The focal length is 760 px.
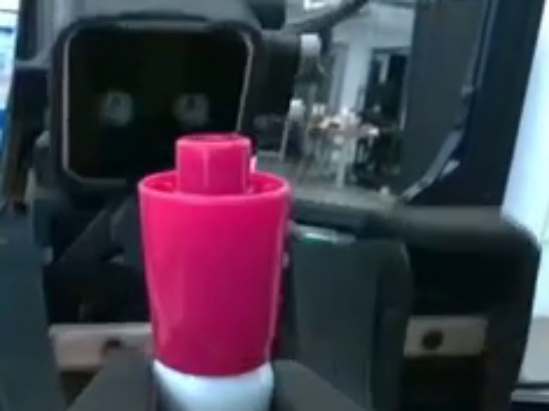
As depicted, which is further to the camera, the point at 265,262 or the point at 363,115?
the point at 363,115

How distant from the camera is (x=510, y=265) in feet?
0.637

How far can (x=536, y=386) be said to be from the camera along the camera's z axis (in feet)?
2.552

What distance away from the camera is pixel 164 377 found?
89mm

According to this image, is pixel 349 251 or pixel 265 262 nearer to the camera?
pixel 265 262

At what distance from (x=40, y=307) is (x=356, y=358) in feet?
0.205

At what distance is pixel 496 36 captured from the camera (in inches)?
24.10

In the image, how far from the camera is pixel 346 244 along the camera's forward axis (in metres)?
0.168

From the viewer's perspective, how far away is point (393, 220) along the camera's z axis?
0.180 meters

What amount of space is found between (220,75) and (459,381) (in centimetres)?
9.8

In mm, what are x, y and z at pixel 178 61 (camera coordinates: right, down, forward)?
(-22, -32, 171)

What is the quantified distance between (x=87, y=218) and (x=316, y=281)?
0.192 ft

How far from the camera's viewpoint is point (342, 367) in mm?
148

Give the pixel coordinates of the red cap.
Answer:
(213, 276)

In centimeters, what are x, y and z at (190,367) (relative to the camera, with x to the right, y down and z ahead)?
(-1.0, 1.9, 8.7)

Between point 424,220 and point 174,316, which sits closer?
point 174,316

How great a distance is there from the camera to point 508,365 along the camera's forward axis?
7.85 inches

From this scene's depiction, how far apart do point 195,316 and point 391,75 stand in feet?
15.039
